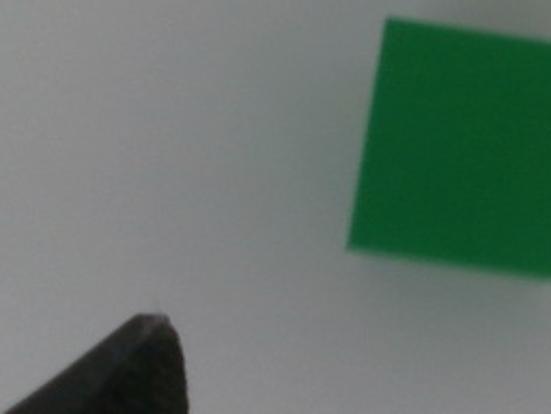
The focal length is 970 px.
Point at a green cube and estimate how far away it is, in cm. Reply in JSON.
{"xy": [485, 115], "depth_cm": 22.0}
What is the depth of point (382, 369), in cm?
25.5
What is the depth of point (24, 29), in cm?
26.6
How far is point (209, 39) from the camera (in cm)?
26.7
